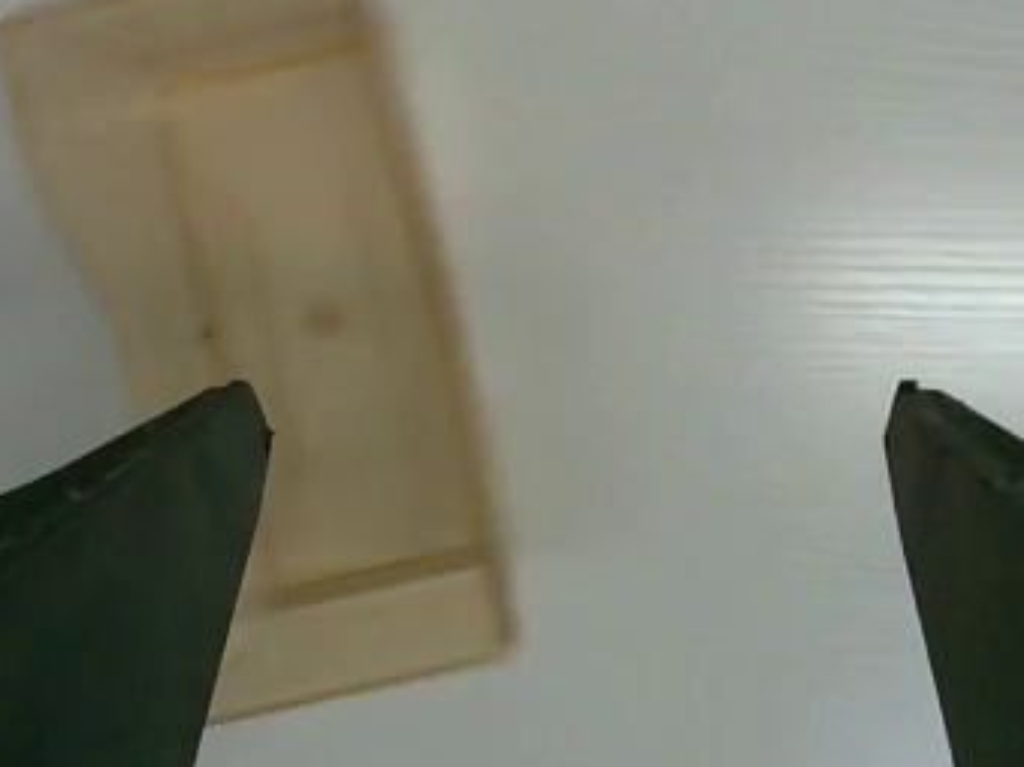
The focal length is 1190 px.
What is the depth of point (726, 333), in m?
0.33
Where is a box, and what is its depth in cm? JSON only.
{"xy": [267, 327], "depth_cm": 32.3}
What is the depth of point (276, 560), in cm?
32.2
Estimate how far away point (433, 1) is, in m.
0.33
